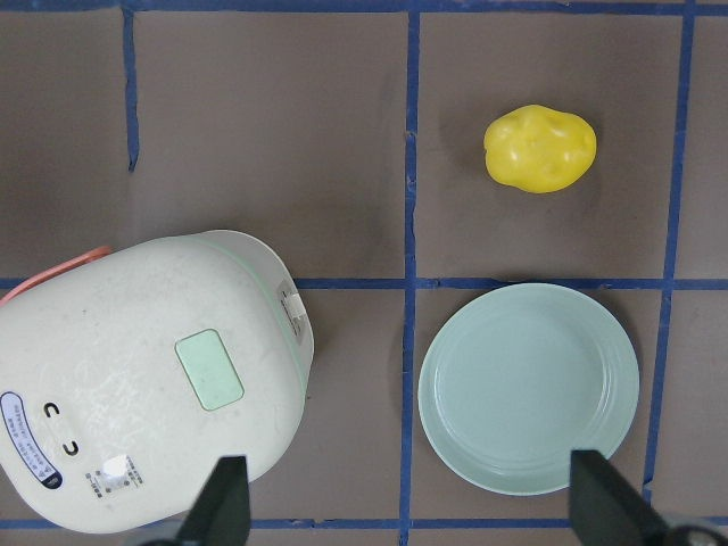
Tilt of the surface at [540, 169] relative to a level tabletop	22 deg
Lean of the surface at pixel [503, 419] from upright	88 deg
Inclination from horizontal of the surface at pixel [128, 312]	5 deg
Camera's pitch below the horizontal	81 deg
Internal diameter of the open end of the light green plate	0.191 m
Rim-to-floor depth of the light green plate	0.015 m
